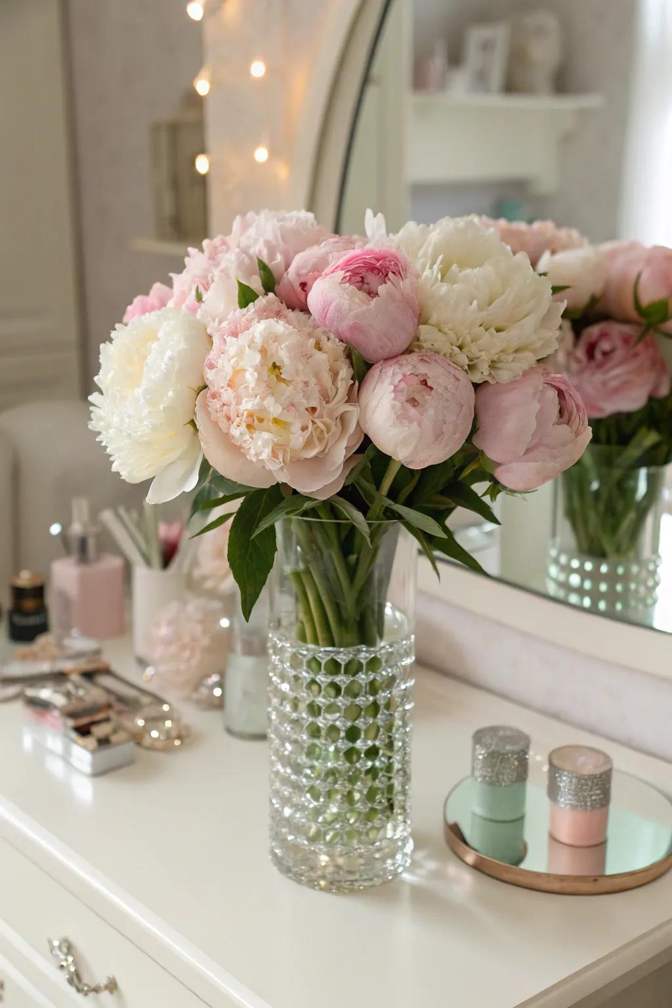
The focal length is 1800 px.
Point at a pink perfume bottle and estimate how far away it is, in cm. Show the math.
Location: (86, 582)
Endpoints: (77, 497), (94, 636)
Span in the image = √((94 - 77)² + (636 - 497)²) = 140 px
True span ≈ 13.2 cm
Distance = focal length × true span / span in the image = 1800 × 13.2 / 140 = 169.7 cm
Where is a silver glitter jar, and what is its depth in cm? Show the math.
Location: (500, 772)
Endpoints: (499, 821), (501, 725)
Span in the image = √((501 - 499)² + (821 - 725)²) = 96 px
True span ≈ 7.0 cm
Distance = focal length × true span / span in the image = 1800 × 7.0 / 96 = 131.2 cm
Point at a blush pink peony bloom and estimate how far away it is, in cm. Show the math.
Location: (279, 401)
Endpoints: (251, 304), (303, 492)
Span in the image = √((303 - 251)² + (492 - 304)²) = 195 px
True span ≈ 11.6 cm
Distance = focal length × true span / span in the image = 1800 × 11.6 / 195 = 107.1 cm
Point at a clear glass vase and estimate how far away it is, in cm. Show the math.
Location: (342, 703)
Endpoints: (338, 890), (342, 524)
Span in the image = √((342 - 338)² + (890 - 524)²) = 366 px
True span ≈ 24.8 cm
Distance = focal length × true span / span in the image = 1800 × 24.8 / 366 = 122.0 cm
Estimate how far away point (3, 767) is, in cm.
140.9
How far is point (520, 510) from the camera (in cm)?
146.8
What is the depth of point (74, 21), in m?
2.224
